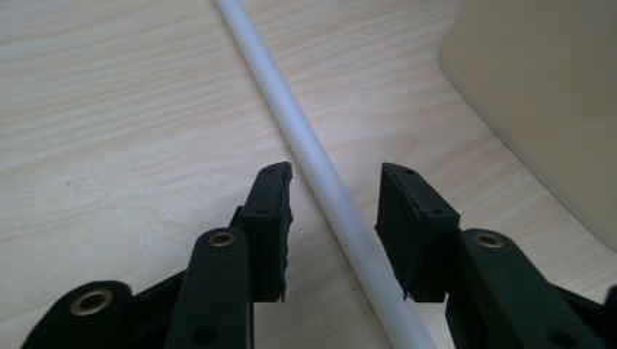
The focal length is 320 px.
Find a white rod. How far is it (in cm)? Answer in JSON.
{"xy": [395, 310], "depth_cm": 10.8}
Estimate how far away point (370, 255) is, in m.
0.12
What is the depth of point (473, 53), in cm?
14.4
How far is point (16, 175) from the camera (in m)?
0.12
